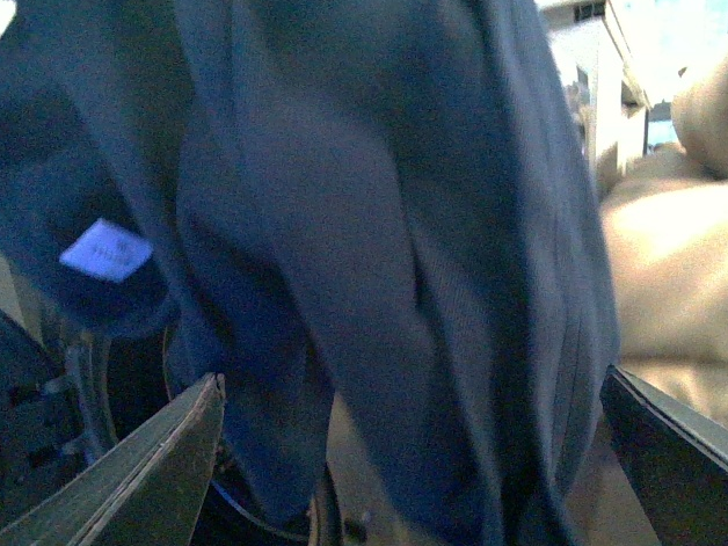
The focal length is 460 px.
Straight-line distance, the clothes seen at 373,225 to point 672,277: 17 cm.
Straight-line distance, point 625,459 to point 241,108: 11 cm.
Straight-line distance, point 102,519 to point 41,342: 54 cm.
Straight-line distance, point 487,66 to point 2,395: 55 cm.
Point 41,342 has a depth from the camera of 50 cm.
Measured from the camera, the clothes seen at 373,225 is 11 cm away.
